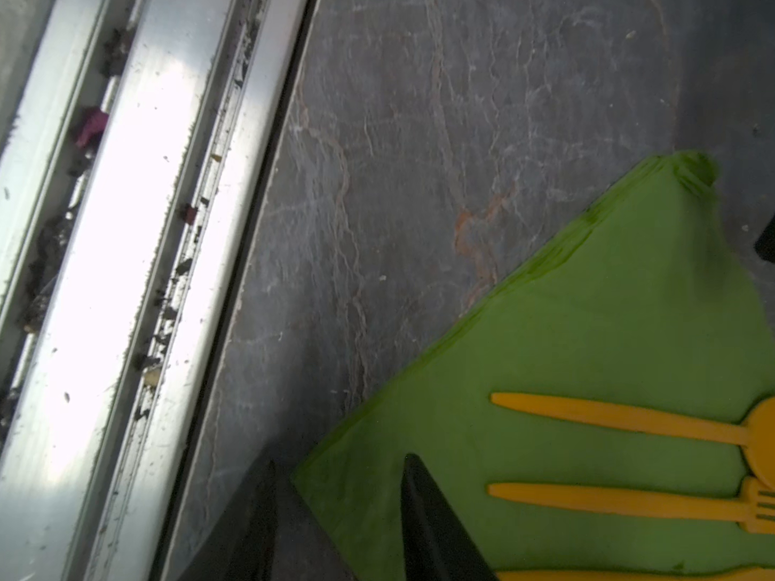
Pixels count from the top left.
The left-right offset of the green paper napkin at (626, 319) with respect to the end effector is one hundred thirteen millimetres to the right.
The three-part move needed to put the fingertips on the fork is one hundred eighty-seven millimetres to the right, sixty-eight millimetres down and thirty-four millimetres forward.
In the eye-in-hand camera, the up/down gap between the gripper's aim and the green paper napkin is twelve millimetres up.
